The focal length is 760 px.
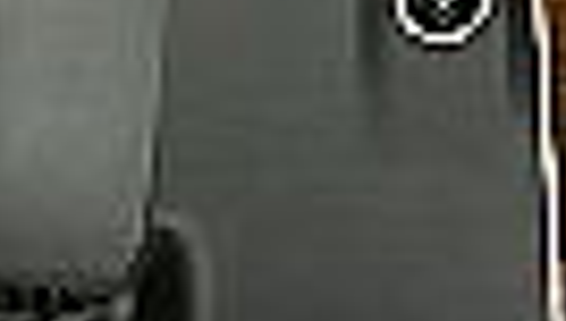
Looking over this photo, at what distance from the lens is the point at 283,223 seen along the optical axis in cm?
41.7

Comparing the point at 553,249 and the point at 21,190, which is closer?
the point at 553,249

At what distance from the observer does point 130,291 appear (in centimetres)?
41.3

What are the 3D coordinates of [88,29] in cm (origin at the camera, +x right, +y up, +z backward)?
(-12.9, 8.7, -50.2)

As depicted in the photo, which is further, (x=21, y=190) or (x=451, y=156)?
(x=21, y=190)

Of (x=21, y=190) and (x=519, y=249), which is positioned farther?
(x=21, y=190)

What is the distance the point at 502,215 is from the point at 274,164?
125 mm

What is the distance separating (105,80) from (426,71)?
199mm

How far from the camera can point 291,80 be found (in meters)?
0.434

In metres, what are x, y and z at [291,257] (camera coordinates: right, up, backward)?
(0.004, -0.052, -0.416)

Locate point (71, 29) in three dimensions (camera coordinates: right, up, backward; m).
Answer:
(-0.142, 0.088, -0.507)

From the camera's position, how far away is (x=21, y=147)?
50.3cm

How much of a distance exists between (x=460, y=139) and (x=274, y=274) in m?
0.125

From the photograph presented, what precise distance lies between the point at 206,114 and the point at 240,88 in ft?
0.081

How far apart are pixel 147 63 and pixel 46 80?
0.074 metres

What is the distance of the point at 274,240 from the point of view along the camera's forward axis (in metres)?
0.419

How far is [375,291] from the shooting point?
406 millimetres

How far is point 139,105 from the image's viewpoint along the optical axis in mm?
467

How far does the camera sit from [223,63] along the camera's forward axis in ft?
1.470

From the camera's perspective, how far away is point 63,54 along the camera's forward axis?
501mm

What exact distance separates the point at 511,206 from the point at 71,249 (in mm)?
260
